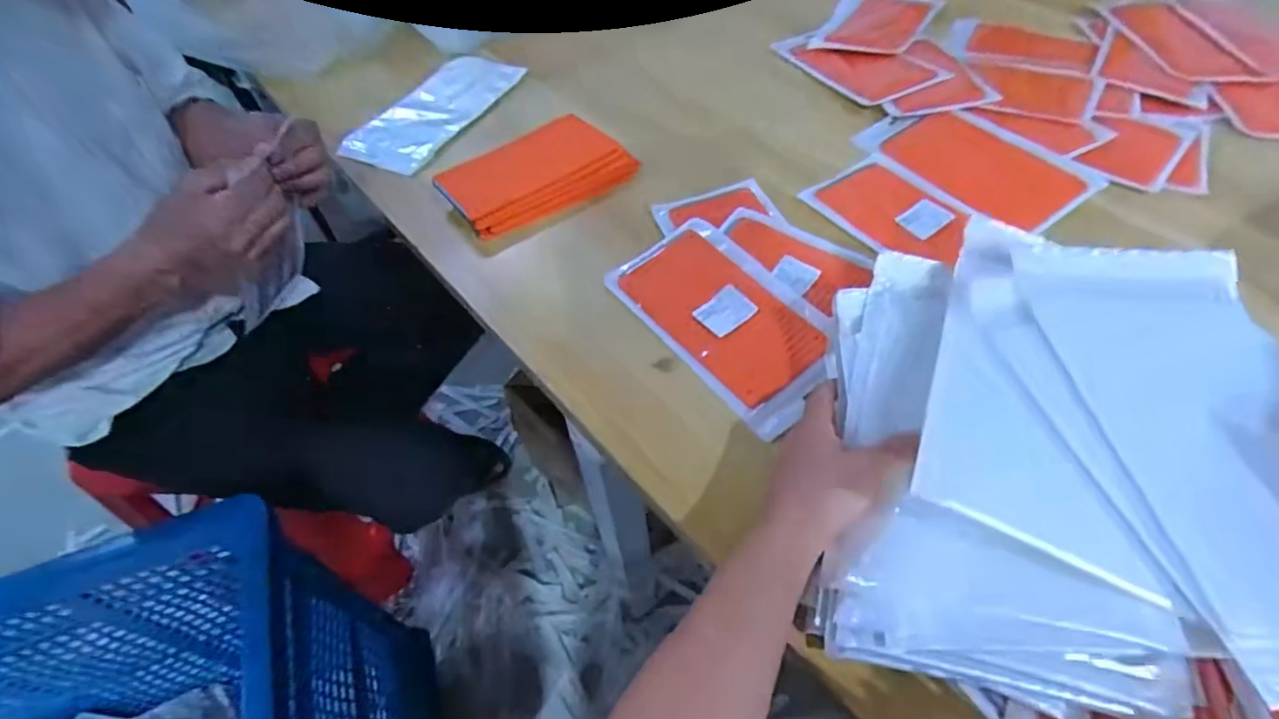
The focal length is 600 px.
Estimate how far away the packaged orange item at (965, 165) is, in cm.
67.9
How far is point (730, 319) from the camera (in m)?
0.56
